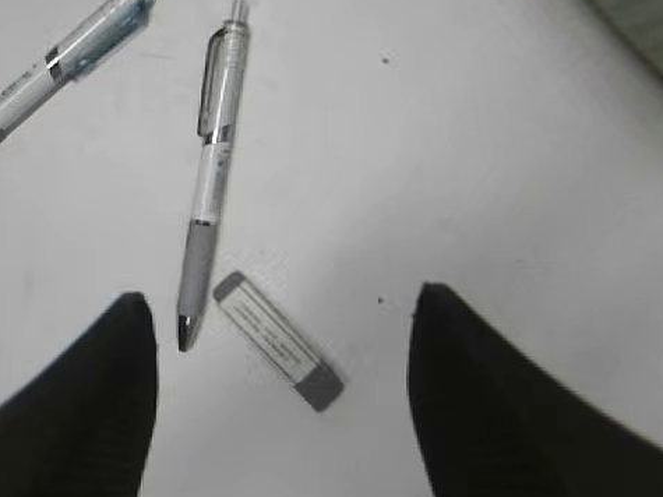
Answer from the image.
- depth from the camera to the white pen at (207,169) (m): 0.268
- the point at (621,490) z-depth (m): 0.068
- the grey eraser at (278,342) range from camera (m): 0.270
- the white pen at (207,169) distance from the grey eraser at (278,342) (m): 0.074
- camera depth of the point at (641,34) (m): 0.254
